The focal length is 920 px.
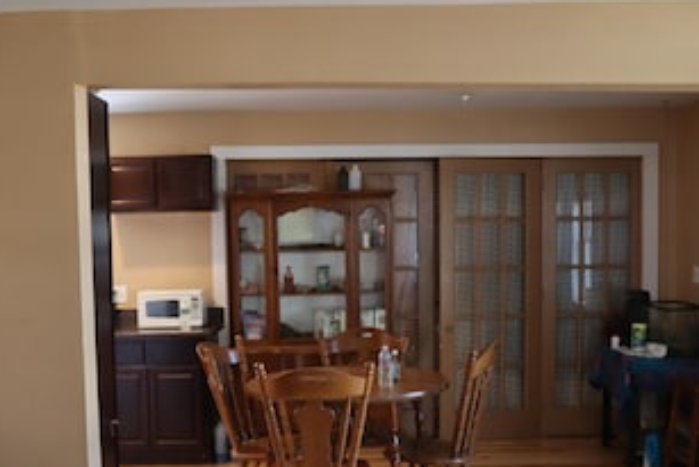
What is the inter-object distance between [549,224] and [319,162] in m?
1.71

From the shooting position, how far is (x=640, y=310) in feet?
20.7

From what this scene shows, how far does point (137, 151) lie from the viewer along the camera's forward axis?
6.58 metres

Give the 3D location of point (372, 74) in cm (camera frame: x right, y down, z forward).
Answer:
(8, -54, 325)

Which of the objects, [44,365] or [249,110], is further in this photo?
[249,110]

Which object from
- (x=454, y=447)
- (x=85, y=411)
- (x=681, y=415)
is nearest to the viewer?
(x=85, y=411)

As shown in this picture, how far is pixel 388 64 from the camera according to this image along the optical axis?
3.25 metres

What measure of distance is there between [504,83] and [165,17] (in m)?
1.18

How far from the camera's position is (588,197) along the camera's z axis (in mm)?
6740

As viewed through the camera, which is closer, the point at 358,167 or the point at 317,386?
the point at 317,386

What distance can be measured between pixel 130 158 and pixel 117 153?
0.23 metres

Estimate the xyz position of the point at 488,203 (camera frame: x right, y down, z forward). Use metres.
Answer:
(1.00, -0.20, 6.74)

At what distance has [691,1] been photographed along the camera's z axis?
327 centimetres

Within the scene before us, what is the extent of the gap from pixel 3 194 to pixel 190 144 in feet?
11.4

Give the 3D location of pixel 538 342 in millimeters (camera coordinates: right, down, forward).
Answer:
(1376, 801, 6702)

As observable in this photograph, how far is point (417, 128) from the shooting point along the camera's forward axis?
6.65 metres

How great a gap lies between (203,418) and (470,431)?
2160 millimetres

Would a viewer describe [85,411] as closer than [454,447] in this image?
Yes

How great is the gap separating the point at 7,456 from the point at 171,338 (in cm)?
292

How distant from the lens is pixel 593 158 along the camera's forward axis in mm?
6726

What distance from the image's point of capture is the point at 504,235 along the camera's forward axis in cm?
674

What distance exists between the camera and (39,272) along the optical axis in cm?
315

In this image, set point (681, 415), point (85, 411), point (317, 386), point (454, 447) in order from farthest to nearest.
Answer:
point (681, 415)
point (454, 447)
point (317, 386)
point (85, 411)
